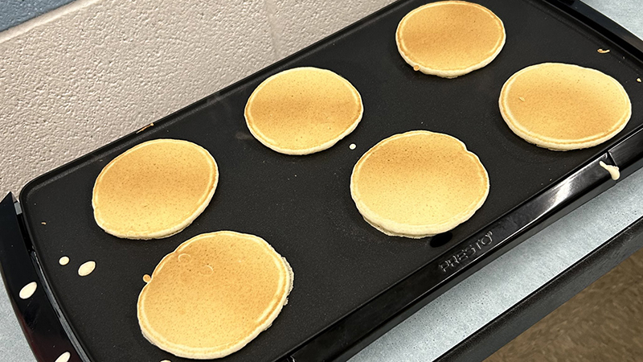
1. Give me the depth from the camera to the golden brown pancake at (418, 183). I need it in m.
Roughly 0.723 metres.
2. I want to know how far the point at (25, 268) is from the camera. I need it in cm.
Close to 70.4 centimetres.
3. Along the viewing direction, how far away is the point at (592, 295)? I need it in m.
About 0.886 metres.
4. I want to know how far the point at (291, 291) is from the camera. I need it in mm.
I'd estimate 683 millimetres.
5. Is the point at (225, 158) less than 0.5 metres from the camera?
nope
